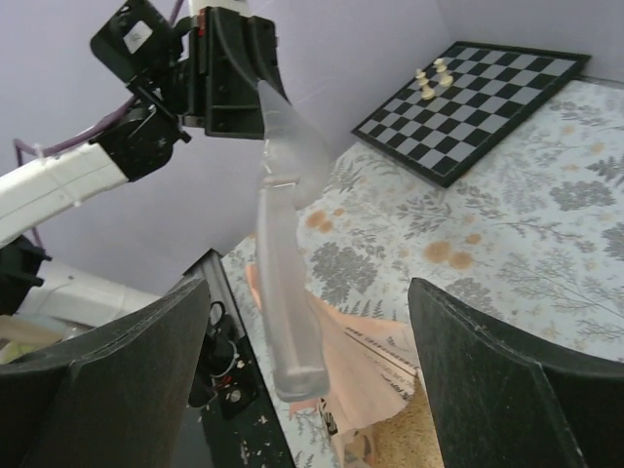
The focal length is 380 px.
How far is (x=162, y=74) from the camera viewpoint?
36.3 centimetres

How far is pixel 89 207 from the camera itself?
0.758m

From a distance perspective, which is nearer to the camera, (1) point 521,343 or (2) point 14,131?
(1) point 521,343

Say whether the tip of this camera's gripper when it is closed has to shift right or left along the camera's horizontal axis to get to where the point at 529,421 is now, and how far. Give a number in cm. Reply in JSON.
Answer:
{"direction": "right", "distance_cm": 3.9}

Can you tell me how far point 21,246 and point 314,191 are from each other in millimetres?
440

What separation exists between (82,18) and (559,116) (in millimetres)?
777

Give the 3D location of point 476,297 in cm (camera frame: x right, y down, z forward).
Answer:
(21.4, 7.8, 49.8)

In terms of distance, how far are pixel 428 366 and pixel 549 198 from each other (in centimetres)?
50.3

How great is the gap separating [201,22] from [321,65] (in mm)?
533

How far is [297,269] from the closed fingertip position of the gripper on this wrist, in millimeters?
31

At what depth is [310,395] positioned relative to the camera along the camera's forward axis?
0.490ft

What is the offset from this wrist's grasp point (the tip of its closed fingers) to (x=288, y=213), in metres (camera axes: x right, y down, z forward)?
(-0.011, -0.032, 0.050)

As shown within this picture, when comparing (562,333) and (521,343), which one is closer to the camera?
(521,343)

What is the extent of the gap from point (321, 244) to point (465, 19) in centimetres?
56.1

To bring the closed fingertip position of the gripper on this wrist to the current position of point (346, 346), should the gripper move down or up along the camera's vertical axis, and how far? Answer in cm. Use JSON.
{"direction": "down", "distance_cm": 7.2}

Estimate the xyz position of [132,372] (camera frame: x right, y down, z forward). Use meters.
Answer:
(-0.040, 0.030, 0.085)

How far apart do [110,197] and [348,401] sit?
68.4 centimetres

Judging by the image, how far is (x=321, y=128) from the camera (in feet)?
2.820

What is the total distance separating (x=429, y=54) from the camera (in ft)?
2.859

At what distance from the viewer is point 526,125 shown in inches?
24.56

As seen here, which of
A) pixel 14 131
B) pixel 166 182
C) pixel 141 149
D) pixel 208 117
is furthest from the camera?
pixel 166 182

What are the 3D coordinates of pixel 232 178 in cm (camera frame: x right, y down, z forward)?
(-17.6, -13.1, 84.3)

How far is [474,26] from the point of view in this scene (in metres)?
0.784

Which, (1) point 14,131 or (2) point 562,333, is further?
(1) point 14,131

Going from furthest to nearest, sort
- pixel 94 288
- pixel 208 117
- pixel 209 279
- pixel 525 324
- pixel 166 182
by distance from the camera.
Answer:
1. pixel 209 279
2. pixel 166 182
3. pixel 94 288
4. pixel 525 324
5. pixel 208 117

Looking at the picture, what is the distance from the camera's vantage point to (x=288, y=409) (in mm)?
555

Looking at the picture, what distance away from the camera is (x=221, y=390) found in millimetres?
641
